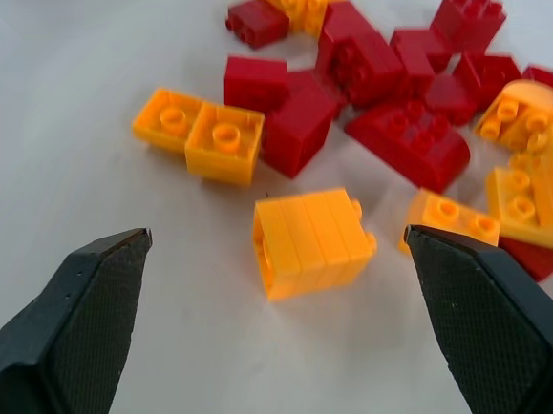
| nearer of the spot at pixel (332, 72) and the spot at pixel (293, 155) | the spot at pixel (293, 155) |
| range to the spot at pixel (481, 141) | 0.216 m |
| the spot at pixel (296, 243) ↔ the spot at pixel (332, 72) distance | 0.121 m |
